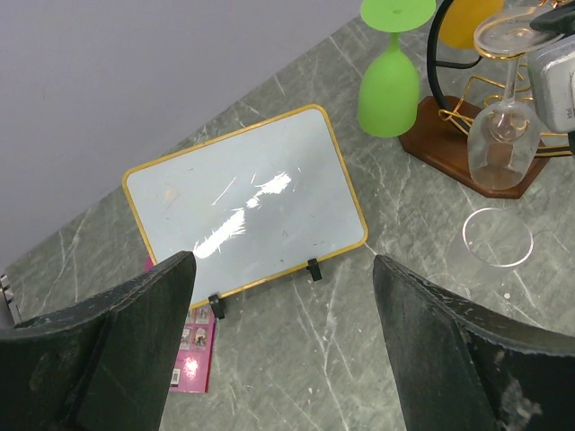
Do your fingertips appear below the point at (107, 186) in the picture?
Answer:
Yes.
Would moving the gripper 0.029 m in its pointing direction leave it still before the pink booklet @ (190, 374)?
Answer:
Yes.
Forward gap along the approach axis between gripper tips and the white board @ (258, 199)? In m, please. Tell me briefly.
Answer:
Roughly 0.254 m.
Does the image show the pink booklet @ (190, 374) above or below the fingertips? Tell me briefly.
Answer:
The pink booklet @ (190, 374) appears below the fingertips in the image.
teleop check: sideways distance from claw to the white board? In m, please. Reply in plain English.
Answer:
0.044 m to the left to line up with the white board.
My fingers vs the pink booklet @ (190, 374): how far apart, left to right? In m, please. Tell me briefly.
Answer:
Best guess: 0.134 m to the left.
